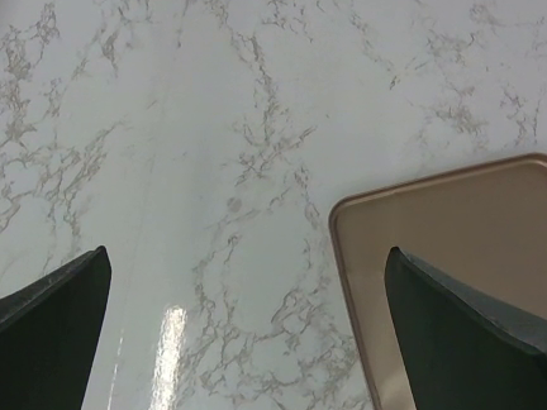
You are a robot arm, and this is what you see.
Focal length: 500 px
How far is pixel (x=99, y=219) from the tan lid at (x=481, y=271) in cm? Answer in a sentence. distance from pixel (x=99, y=219) to the tan lid at (x=481, y=271) is roughly 31.9 centimetres
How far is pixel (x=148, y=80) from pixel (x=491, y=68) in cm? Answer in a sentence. distance from pixel (x=148, y=80) to pixel (x=491, y=68) is roughly 30.7 centimetres
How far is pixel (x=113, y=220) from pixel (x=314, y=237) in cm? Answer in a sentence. distance from pixel (x=113, y=220) to pixel (x=314, y=237) is roughly 17.7 centimetres
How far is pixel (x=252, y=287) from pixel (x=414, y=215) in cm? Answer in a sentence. distance from pixel (x=252, y=287) to pixel (x=414, y=215) is roughly 14.1 centimetres
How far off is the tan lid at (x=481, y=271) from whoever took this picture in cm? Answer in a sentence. The estimated depth of the tan lid at (x=481, y=271) from the camera is 37.9 centimetres.
